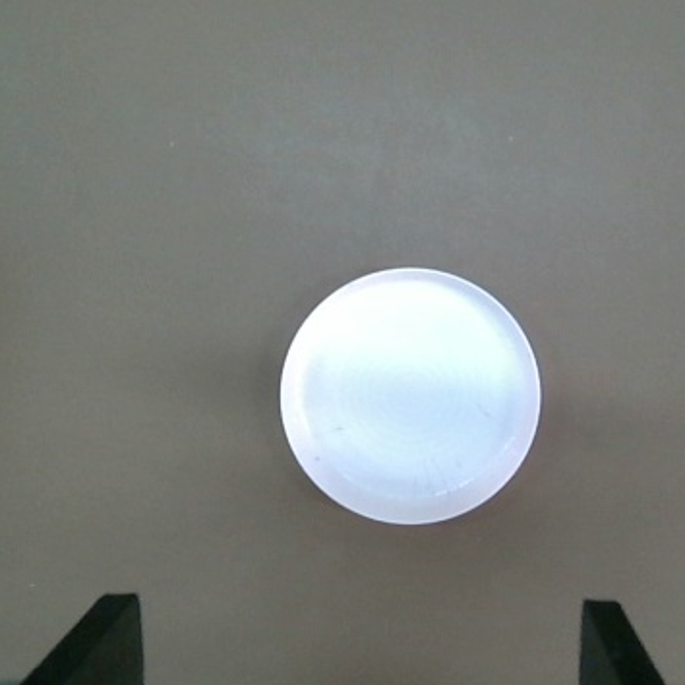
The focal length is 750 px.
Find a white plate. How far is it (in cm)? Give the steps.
Pixel: (409, 391)
Edge pixels: (281, 396), (538, 396)
Apparent size = 538 − 281 = 257 px
Physical size ≈ 18.5 cm
Distance from the camera = focal length × physical size ÷ apparent size = 750 × 18.5 ÷ 257 = 54.0 cm
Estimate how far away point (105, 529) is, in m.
0.565
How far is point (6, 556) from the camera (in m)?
0.568
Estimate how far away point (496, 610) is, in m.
0.570
